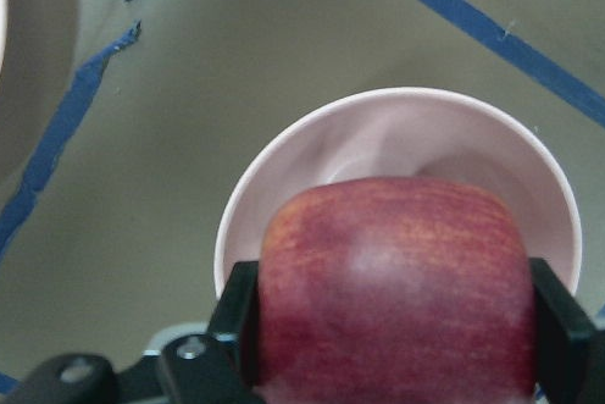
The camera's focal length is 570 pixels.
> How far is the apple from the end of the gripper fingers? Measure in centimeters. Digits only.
3.5
